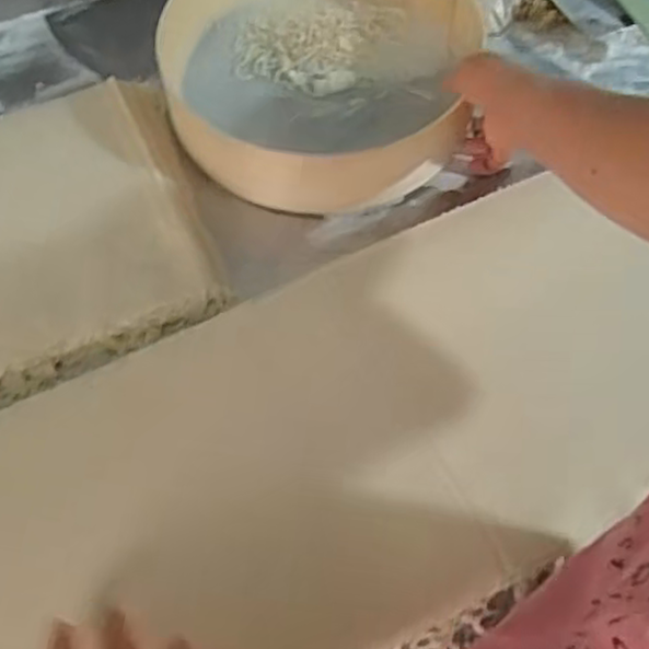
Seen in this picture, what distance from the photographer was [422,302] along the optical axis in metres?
0.602

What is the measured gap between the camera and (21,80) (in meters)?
0.733

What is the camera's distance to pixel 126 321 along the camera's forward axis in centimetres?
61.0

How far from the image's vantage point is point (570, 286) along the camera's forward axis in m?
0.612

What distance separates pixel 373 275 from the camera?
0.601 meters

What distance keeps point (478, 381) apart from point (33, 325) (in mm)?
339

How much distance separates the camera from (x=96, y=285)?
614 millimetres

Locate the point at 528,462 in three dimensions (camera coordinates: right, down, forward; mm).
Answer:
(137, 90, 561)

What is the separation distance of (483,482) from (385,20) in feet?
1.499

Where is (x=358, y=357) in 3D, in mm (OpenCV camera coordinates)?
(23, 20, 589)

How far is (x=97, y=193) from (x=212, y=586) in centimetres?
33.0

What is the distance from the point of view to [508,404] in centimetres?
58.4

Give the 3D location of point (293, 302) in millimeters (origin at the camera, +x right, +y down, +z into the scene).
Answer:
(-24, -20, 594)

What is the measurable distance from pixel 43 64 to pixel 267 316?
37.5 cm

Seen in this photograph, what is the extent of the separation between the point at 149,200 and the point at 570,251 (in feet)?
1.122

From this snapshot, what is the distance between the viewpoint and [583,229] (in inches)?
24.41

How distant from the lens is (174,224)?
64.4 cm
